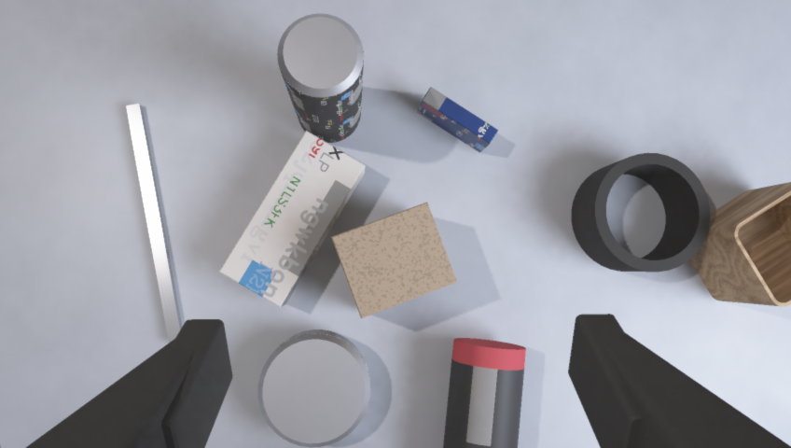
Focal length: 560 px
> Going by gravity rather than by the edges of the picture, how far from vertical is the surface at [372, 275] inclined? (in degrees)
90
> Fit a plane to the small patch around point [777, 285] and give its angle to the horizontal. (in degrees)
90
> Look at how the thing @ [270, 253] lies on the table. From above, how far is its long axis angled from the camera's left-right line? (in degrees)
60
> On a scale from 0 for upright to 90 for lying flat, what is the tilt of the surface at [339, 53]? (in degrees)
90
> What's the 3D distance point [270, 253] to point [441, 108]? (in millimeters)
175
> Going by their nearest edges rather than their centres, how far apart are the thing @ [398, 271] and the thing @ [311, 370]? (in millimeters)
24
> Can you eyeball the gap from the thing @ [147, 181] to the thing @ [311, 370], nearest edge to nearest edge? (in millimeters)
69
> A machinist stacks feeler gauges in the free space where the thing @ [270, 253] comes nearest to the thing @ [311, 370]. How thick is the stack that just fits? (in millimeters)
25
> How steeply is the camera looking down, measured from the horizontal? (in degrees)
84
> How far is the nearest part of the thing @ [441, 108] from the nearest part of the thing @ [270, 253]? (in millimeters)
69
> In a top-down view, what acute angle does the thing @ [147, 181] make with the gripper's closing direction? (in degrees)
79
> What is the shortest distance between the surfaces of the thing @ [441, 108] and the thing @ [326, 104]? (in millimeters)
48
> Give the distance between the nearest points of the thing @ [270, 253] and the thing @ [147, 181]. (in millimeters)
45
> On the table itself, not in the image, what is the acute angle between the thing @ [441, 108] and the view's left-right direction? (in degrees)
32
